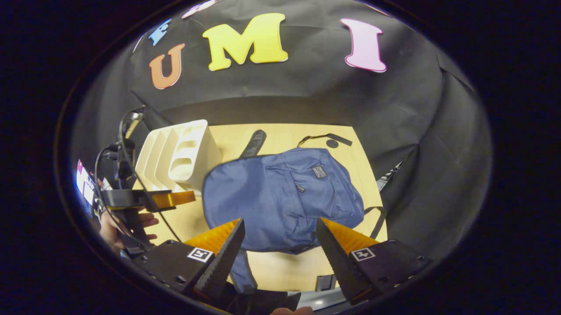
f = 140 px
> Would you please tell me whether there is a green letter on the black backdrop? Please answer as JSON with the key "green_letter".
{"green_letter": "no"}
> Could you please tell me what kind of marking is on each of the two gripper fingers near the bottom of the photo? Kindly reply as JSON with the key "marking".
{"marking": "black-and-white square tag"}
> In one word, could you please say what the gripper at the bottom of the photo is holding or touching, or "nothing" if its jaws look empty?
Nothing
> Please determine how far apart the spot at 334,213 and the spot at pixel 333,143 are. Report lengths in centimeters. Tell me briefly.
Somewhere around 34.5 centimetres.
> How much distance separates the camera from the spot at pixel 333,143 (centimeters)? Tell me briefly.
Roughly 56.4 centimetres.
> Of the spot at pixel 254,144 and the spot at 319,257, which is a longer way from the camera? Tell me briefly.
That's the spot at pixel 254,144.
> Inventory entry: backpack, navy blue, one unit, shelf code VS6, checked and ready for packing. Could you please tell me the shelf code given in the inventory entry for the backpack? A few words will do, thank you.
Shelf code VS6
